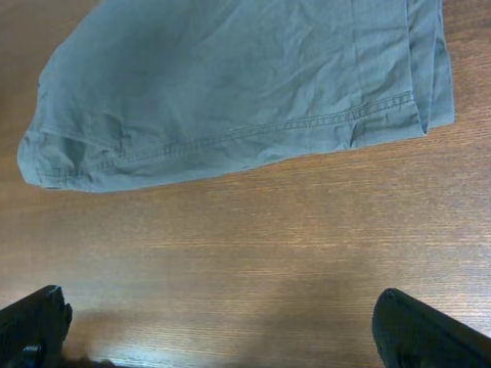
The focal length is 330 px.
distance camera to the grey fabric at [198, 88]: 40.8 centimeters
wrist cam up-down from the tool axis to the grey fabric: 0.7 centimeters up
